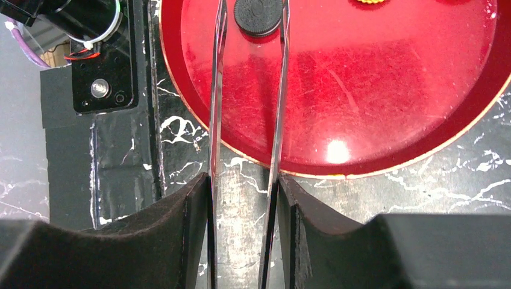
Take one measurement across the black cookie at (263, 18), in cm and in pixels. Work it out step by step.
Actual size ~ 4.3 cm
Edge pixels: (235, 18), (282, 18)
Size in pixels = 282 - 235 = 47 px
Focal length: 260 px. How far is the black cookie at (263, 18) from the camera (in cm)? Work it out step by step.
Distance from the camera = focal length * actual size / size in pixels = 260 * 4.3 / 47 = 23.8 cm
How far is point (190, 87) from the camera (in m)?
0.245
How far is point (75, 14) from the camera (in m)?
0.222
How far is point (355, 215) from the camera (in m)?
0.227
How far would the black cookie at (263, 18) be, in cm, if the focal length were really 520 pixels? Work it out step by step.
Distance from the camera = focal length * actual size / size in pixels = 520 * 4.3 / 47 = 47.6 cm
